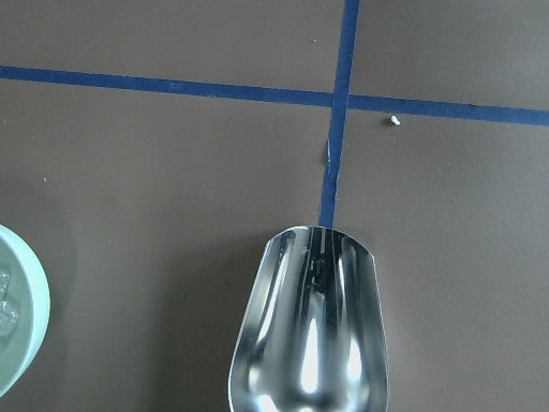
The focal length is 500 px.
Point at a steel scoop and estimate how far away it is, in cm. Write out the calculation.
Location: (309, 363)
Opposite edges: (241, 328), (382, 328)
Size in pixels = 382 - 241 = 141 px
Actual size ≈ 8.8 cm
Distance from the camera = focal length · actual size / size in pixels = 500 · 8.8 / 141 = 31.2 cm
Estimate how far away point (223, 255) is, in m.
0.35
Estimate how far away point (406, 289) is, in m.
0.33
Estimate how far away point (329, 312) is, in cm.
31.4
